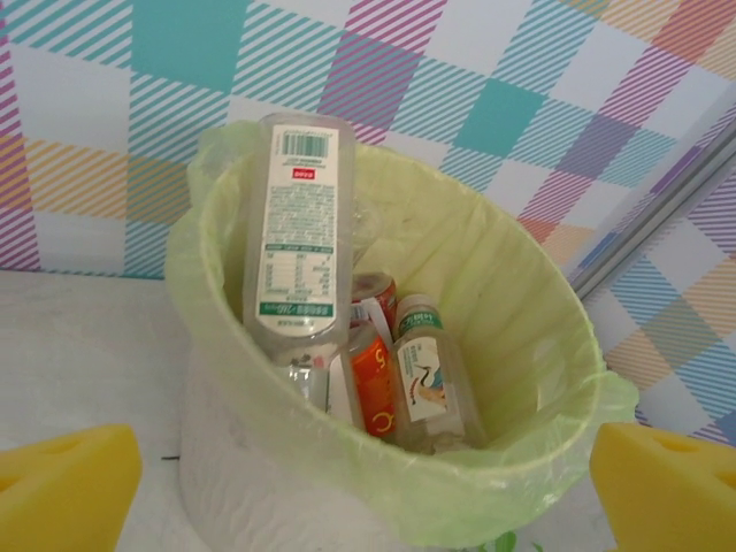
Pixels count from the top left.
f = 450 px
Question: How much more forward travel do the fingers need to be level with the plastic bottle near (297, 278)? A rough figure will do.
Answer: 0.15 metres

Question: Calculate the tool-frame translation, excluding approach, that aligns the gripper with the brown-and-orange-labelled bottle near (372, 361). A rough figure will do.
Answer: Right: 0.01 metres; down: 0.14 metres

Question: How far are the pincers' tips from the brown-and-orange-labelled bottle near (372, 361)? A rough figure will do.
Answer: 0.27 metres

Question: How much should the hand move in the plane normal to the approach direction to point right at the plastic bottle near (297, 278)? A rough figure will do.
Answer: Left: 0.04 metres; down: 0.04 metres

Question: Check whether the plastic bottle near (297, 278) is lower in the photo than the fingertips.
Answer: No

